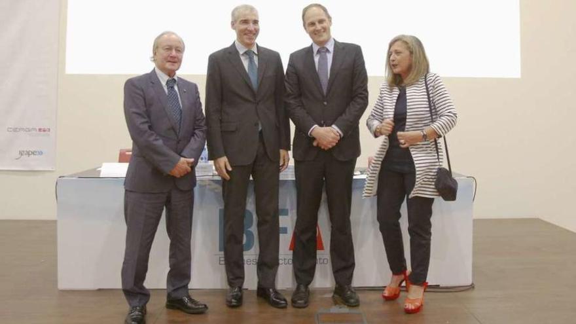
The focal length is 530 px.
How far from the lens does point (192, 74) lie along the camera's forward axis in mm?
5059

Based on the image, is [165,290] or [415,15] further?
[415,15]

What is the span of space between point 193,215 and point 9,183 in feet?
10.1

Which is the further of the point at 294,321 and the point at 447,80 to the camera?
the point at 447,80

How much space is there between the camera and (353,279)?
10.1 ft

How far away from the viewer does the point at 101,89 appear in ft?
16.8

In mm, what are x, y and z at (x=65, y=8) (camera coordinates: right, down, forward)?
(-2119, -1467, 5055)

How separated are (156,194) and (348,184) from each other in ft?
3.14

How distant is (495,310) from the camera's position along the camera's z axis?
270 cm

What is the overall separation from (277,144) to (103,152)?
3037 mm

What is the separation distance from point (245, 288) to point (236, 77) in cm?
122

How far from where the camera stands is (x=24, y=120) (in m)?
5.08

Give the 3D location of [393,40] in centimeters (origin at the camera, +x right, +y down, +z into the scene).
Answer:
(53, -61, 266)

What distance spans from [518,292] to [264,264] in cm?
145

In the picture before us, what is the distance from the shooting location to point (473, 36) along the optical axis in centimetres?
499

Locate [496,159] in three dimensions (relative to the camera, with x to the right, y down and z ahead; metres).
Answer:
(2.08, -0.03, 5.29)

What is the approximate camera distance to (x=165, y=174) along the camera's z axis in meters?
2.49

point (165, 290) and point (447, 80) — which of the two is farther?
point (447, 80)

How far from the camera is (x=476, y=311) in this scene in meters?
2.69

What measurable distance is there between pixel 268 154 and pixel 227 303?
80cm

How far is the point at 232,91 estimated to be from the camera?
8.75ft

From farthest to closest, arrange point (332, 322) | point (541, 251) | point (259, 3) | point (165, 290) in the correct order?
point (259, 3) → point (541, 251) → point (165, 290) → point (332, 322)

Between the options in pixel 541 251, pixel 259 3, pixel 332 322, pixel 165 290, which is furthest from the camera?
pixel 259 3
